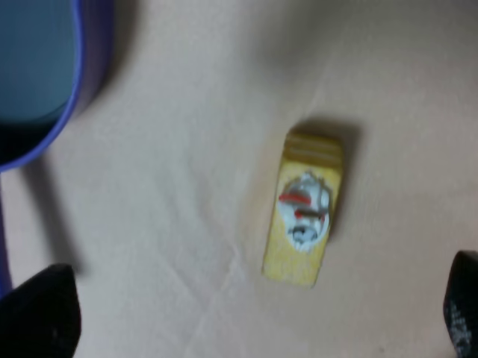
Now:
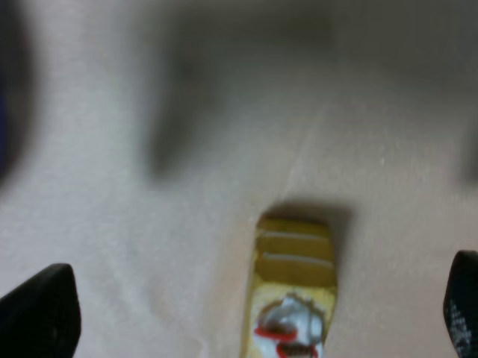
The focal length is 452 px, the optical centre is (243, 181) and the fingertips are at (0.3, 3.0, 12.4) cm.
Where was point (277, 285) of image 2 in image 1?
[298, 163]
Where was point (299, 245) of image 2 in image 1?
[317, 147]
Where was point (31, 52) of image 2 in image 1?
out of view
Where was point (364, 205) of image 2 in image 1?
[370, 124]
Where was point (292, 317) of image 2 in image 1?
[307, 187]
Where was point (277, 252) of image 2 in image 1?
[300, 149]
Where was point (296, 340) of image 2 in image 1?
[309, 206]
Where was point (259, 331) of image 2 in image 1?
[282, 197]
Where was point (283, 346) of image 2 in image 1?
[300, 211]
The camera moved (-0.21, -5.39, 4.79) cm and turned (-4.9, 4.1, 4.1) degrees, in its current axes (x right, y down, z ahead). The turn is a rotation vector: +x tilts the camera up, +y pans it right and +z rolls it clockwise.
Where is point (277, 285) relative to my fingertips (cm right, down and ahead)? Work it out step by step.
In image 1: (298, 163)
Lens distortion: small
Without the rotation = (298, 163) rotated by (4.9, -4.1, -4.1) degrees = (263, 122)
Parallax in y = 122 - 285 = -163 px
Pixels from centre = 122 - 181 = -59 px
Depth = (focal length * move down - pixels from centre * move ahead) / parallax = (452 * (-5.39) - (-59) * 4.79) / (-163) = (-2436.28 - (-282.61)) / (-163) = -2153.67 / (-163) = 13.2 cm
Right of the camera = (x - centre x) * depth / focal length = (277 - 243) * 13.2 / 452 = 1.0 cm
Down from the camera = (y - centre y) * depth / focal length = (285 - 181) * 13.2 / 452 = 3.0 cm
From the fingertips = (right, down, depth) - fingertips = (1.0, 3.0, 13.2) - (0.3, 3.0, 12.4) = (0.7, 0.0, 0.8) cm
Between the fingers? maybe
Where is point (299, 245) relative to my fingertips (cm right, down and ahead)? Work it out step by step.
In image 1: (317, 147)
Lens distortion: small
Without the rotation = (317, 147) rotated by (4.9, -4.1, -4.1) degrees = (281, 104)
Parallax in y = 104 - 245 = -141 px
Pixels from centre = 104 - 181 = -77 px
Depth = (focal length * move down - pixels from centre * move ahead) / parallax = (452 * (-5.39) - (-77) * 4.79) / (-141) = (-2436.28 - (-368.83)) / (-141) = -2067.45 / (-141) = 14.7 cm
Right of the camera = (x - centre x) * depth / focal length = (299 - 243) * 14.7 / 452 = 1.8 cm
Down from the camera = (y - centre y) * depth / focal length = (245 - 181) * 14.7 / 452 = 2.1 cm
From the fingertips = (right, down, depth) - fingertips = (1.8, 2.1, 14.7) - (0.3, 3.0, 12.4) = (1.5, -0.9, 2.3) cm
Between the fingers? no
